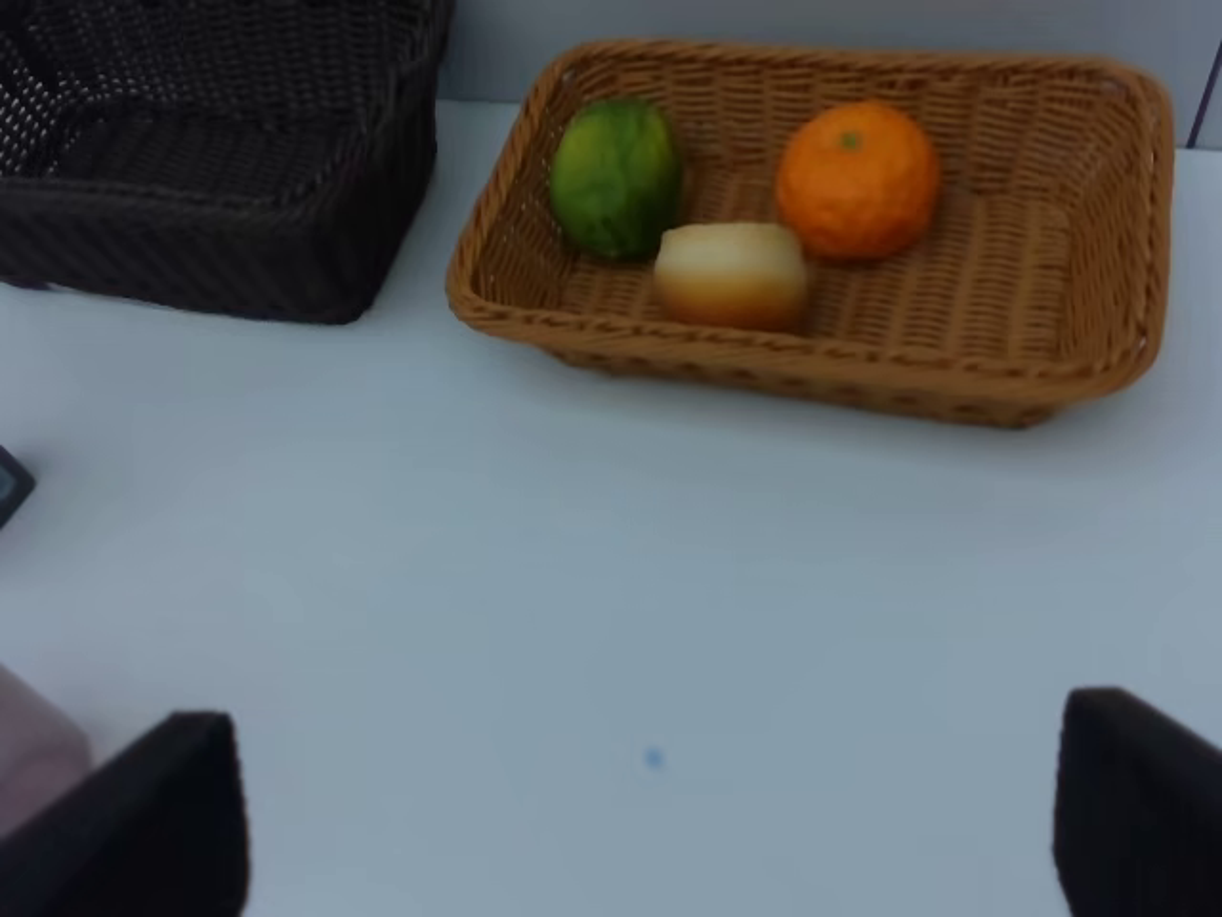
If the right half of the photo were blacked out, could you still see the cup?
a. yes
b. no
a

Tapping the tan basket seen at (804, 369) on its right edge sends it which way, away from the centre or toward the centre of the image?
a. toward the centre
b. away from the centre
a

